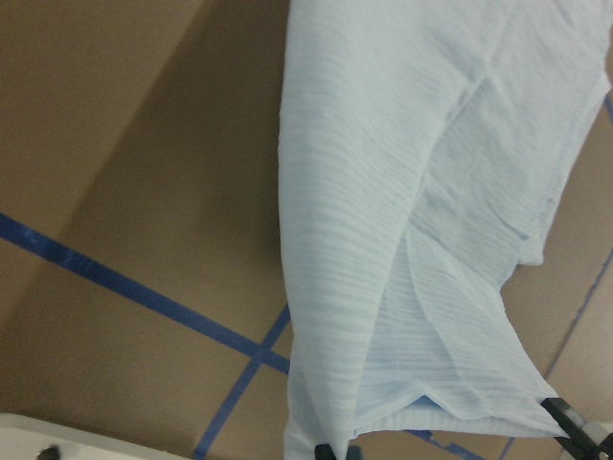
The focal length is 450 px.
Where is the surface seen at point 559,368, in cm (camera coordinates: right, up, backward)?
(31.2, -16.8, -54.9)

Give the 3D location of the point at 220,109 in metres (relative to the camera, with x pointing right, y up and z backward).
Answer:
(-0.048, 0.069, -0.249)

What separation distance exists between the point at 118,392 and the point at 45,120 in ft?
0.494

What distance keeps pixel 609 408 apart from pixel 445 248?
0.521 metres

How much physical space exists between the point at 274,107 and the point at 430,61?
129 mm

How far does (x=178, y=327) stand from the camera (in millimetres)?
264

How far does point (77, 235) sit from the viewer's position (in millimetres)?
224

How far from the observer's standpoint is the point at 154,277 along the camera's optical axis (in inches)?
9.81

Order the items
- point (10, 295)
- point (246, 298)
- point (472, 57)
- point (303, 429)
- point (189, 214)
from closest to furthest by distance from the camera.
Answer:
1. point (303, 429)
2. point (10, 295)
3. point (189, 214)
4. point (246, 298)
5. point (472, 57)

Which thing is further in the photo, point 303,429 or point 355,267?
point 355,267

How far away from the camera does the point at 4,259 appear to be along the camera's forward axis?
0.209 metres

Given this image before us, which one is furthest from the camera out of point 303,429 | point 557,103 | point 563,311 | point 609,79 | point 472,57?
point 563,311

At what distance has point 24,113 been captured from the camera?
0.201 metres

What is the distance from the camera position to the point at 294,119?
0.792 feet

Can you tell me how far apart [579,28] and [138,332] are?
17.76 inches

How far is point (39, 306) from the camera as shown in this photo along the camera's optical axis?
22.1cm

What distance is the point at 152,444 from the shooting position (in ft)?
0.888

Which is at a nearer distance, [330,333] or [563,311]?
[330,333]

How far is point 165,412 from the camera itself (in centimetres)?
27.1

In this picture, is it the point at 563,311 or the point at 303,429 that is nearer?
the point at 303,429

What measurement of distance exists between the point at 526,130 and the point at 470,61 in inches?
4.03

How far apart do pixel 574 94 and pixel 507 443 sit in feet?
1.262

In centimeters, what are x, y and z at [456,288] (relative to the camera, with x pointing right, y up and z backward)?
(12.1, -4.6, -36.2)
